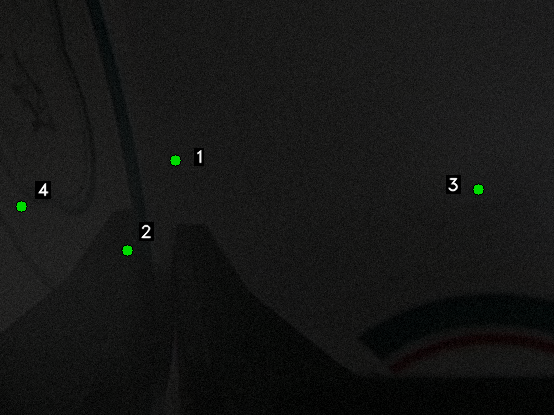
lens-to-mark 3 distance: 39.7cm
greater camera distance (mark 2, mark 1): mark 1
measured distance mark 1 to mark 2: 31.7cm
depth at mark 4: 22.8cm
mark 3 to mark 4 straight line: 23.7cm
